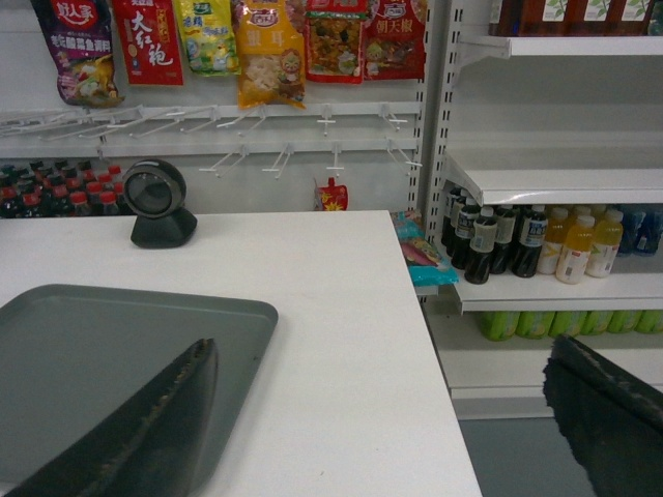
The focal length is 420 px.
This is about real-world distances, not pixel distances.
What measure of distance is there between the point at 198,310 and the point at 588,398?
0.483 meters

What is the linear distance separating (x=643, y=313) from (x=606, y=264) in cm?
29.3

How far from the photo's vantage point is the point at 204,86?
1049 millimetres

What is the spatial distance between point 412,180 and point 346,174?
19.5cm

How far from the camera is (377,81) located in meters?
1.064

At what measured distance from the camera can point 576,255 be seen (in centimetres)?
103.3

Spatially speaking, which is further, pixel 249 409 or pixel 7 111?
pixel 7 111

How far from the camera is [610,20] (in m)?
0.844

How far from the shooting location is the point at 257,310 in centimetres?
49.9

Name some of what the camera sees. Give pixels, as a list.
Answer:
- tray [115,353]
- white shelf [559,181]

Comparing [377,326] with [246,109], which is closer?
[377,326]

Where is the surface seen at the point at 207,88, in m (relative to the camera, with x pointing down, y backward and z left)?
(-0.425, -1.051, 0.338)

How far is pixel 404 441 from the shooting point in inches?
13.97

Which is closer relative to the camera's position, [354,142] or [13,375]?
[13,375]

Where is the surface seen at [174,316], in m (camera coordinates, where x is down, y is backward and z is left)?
(0.074, -0.499, 0.200)

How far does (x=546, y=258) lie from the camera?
3.554 feet

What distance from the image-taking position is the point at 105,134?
1.096 metres

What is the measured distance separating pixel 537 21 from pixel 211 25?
0.705 m
